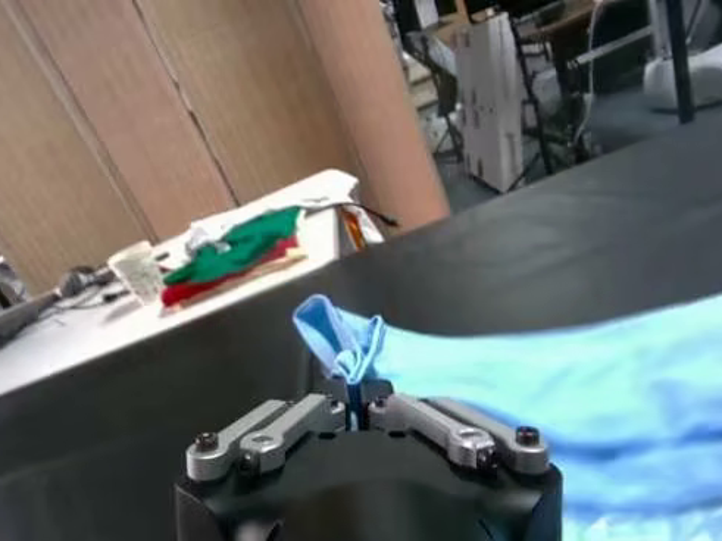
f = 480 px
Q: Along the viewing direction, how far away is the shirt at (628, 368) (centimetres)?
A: It's about 29.9cm away.
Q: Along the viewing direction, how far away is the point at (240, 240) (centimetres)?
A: It's about 77.1cm away.
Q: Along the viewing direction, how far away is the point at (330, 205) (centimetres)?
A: It's about 92.6cm away.
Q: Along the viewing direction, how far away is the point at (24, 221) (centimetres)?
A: It's about 156.2cm away.
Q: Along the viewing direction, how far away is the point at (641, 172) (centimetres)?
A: It's about 53.2cm away.
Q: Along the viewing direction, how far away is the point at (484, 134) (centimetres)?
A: It's about 266.7cm away.
